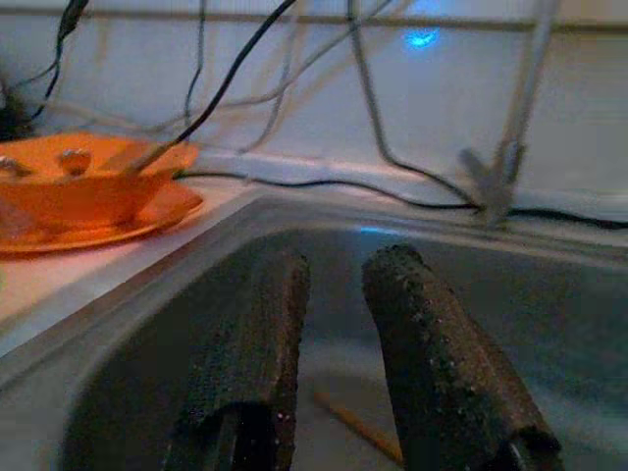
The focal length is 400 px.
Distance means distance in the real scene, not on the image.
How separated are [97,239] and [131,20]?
33.7 cm

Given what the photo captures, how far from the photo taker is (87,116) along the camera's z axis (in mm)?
556

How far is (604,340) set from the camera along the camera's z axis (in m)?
0.365

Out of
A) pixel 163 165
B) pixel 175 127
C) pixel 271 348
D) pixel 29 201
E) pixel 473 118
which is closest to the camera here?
pixel 271 348

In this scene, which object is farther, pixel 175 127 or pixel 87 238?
pixel 175 127

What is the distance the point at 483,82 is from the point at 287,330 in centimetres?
42.7

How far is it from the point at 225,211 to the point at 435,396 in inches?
14.58

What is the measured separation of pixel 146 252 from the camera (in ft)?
1.041

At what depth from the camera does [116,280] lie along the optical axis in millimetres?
273

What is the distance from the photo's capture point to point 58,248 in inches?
11.94

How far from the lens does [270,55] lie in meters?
0.449

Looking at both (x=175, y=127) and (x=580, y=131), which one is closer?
(x=580, y=131)

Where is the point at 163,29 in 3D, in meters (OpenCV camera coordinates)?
(-0.182, -0.250, 0.483)

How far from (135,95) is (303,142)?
23.7cm

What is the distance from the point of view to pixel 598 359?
37.2 cm

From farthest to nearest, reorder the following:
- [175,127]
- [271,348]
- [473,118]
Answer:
[175,127] > [473,118] > [271,348]

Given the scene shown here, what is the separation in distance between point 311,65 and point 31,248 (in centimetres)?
32.6

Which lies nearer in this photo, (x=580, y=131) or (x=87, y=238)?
(x=87, y=238)

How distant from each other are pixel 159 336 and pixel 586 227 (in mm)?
435

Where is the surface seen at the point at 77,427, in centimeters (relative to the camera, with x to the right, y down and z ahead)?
(-10.1, 8.4, 17.0)

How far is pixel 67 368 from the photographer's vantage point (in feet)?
0.621

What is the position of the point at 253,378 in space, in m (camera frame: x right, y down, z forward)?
(-0.009, 0.022, 0.060)

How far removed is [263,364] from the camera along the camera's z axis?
0.203ft
